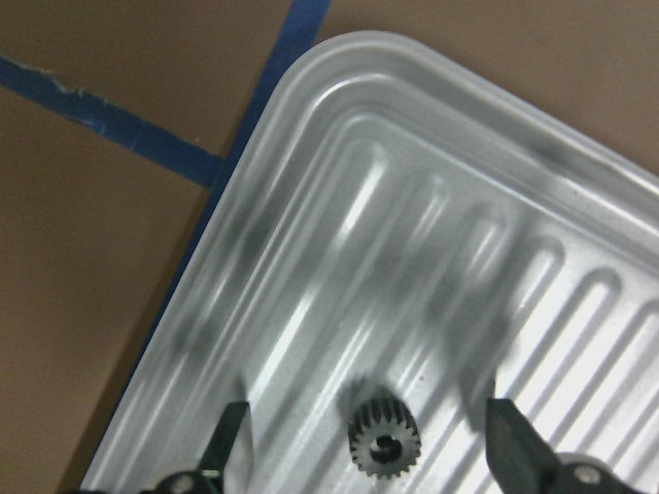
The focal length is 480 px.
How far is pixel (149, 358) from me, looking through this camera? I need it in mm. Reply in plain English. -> The distance from the camera to pixel (149, 358) is 147 mm.
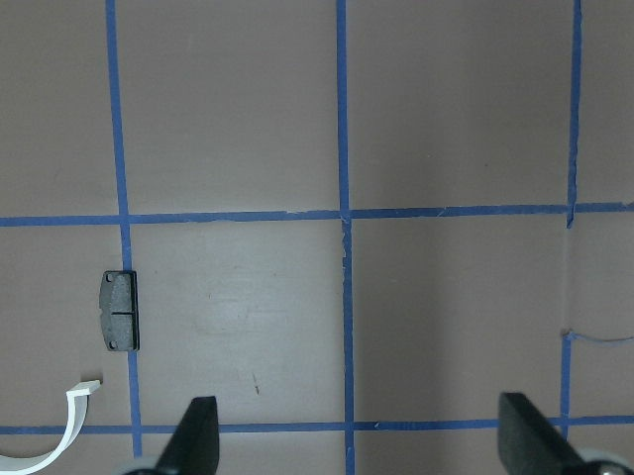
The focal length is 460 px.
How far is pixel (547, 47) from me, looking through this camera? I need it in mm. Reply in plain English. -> The distance from the camera to pixel (547, 47) is 475 mm.
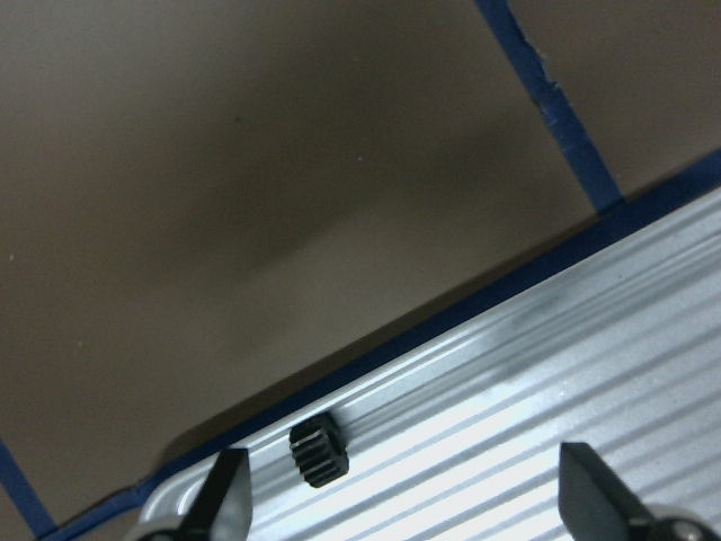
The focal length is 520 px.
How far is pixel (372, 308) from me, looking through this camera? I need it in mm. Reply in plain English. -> The distance from the camera to pixel (372, 308) is 184 mm.
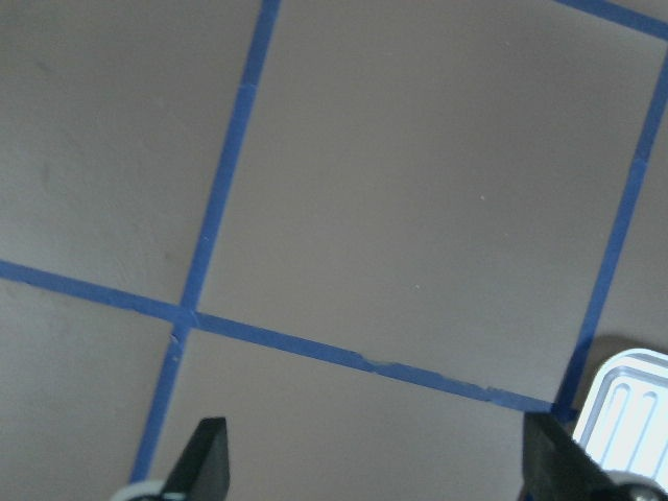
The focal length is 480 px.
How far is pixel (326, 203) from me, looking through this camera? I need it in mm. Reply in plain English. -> The distance from the camera to pixel (326, 203) is 281 mm.
